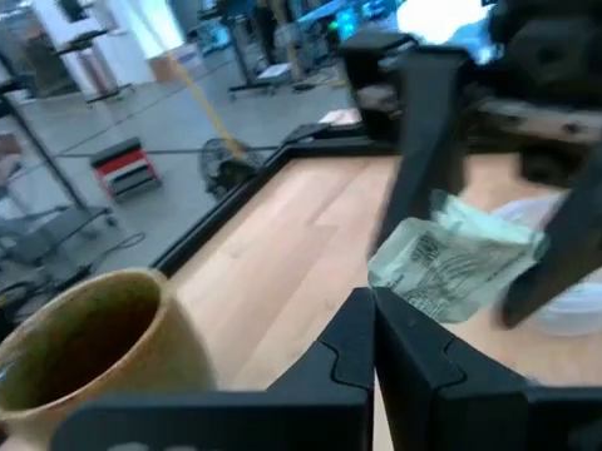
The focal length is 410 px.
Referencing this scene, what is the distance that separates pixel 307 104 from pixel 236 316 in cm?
377.4

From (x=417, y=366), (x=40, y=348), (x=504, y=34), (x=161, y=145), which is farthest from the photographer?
(x=161, y=145)

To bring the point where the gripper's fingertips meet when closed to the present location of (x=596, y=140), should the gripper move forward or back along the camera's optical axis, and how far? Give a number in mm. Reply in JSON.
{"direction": "forward", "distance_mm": 23}

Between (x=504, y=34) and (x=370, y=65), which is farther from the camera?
(x=370, y=65)

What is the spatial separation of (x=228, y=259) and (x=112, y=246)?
8.078ft

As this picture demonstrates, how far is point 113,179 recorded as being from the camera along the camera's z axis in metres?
3.33

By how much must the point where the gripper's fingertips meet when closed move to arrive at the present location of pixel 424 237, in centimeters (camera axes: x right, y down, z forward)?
(1.7, -1.7, 0.6)

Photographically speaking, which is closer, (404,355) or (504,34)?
(404,355)

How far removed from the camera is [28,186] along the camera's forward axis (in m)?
3.63

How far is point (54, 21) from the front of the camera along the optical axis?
5.80 metres

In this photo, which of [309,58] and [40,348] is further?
[309,58]

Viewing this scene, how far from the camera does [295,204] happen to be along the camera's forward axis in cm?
51.8

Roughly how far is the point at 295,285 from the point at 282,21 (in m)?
4.96

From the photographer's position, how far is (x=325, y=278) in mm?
381

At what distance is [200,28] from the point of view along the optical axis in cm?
634.5

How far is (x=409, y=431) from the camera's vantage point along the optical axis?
0.07 metres

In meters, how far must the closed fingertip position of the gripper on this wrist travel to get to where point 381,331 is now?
0.02

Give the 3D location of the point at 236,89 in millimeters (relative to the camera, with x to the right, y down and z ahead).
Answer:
(-784, -1681, 5105)

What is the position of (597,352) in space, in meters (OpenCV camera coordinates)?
(0.186, 0.080, 0.239)

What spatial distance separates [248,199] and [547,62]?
45.3 cm

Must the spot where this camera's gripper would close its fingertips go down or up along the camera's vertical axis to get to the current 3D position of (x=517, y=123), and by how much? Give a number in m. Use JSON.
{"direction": "up", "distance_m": 0.059}

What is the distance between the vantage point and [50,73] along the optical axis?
5.92m

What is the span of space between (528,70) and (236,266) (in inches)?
13.90

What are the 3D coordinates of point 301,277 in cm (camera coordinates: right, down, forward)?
(0.2, 5.0, 39.4)

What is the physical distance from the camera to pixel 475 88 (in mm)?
156

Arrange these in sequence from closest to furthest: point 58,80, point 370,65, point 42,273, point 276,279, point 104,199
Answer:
point 370,65
point 276,279
point 42,273
point 104,199
point 58,80
